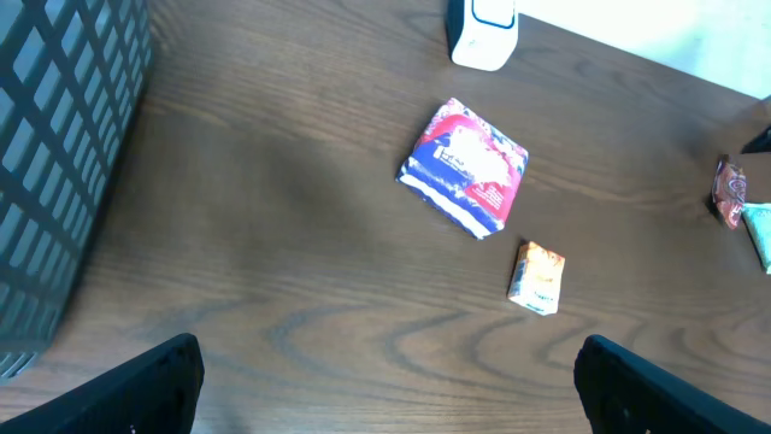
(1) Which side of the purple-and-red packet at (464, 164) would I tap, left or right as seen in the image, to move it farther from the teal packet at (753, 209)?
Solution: right
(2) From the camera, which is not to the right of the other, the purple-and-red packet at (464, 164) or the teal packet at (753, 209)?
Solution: the purple-and-red packet
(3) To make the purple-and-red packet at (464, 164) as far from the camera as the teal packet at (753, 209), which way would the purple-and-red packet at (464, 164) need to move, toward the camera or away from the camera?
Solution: away from the camera
